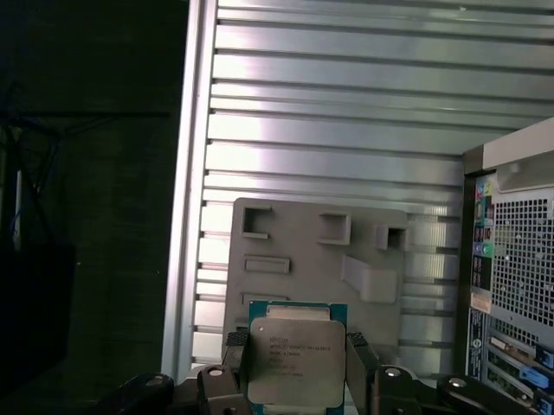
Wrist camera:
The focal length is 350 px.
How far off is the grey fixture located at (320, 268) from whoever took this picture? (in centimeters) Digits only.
42.7
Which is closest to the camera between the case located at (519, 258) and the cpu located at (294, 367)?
cpu
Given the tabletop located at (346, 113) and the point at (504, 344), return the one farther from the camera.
tabletop located at (346, 113)
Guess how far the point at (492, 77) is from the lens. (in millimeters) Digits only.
439
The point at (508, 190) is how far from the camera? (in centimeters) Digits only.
35.5
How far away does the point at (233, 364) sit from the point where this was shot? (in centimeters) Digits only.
12.2
